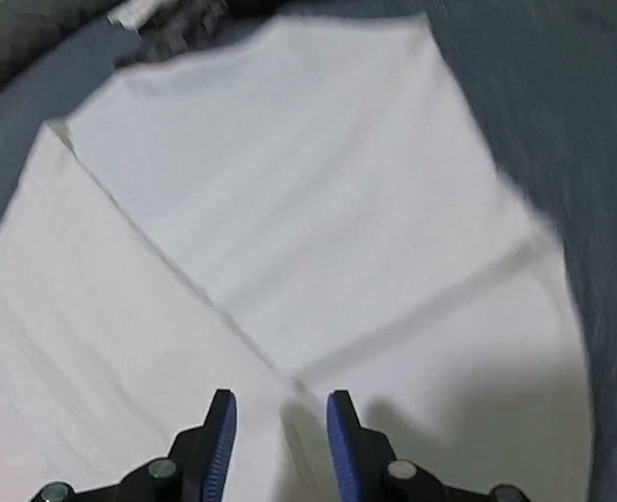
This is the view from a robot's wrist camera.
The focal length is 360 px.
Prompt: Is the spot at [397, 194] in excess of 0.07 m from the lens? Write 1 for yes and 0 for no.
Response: 1

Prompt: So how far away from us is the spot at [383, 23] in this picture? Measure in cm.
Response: 25.8 cm.

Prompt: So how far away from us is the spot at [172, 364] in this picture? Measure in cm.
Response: 15.2 cm.

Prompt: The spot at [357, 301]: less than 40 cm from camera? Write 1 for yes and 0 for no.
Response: 1

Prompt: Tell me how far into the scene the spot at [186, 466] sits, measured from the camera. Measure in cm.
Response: 6.5 cm.

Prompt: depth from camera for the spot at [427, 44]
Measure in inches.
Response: 8.2 in.

